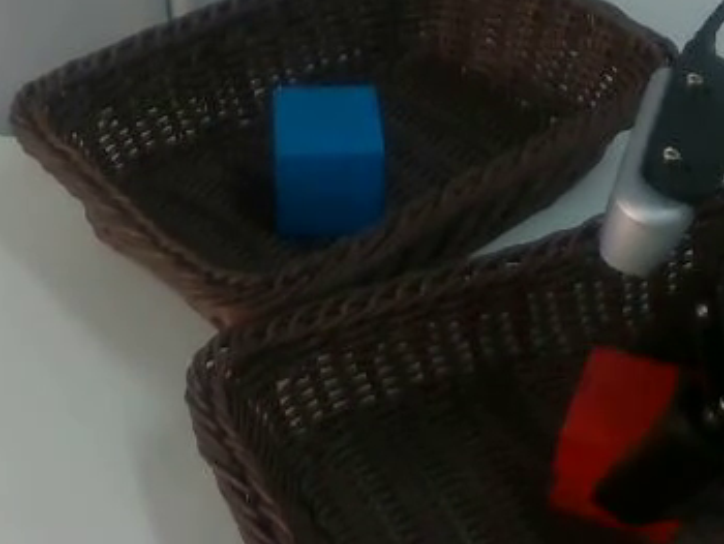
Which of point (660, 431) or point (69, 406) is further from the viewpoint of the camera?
point (69, 406)

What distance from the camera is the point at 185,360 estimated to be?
22.46 inches

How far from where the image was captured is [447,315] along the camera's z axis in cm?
52.5

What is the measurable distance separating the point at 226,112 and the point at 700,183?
34.0 cm

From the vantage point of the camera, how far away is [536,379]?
54.9cm

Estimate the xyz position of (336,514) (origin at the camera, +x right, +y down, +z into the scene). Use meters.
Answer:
(-0.010, 0.095, 0.494)

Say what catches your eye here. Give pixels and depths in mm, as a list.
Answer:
- red cube (615, 439): 464 mm
- blue cube (325, 154): 570 mm

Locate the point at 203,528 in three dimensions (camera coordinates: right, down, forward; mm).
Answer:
(-64, 103, 504)

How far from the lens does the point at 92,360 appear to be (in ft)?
1.87

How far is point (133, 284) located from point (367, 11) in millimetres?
209

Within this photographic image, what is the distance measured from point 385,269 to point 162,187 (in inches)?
5.95

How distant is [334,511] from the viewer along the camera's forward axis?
0.49 m

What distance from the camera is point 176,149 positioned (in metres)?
0.65

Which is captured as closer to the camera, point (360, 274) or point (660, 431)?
point (660, 431)

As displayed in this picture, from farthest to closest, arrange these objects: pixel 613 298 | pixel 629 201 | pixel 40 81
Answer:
pixel 40 81, pixel 613 298, pixel 629 201

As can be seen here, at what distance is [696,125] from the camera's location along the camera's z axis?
0.39 meters

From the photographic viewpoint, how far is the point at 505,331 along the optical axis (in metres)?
0.54

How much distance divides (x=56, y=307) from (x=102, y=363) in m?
0.04
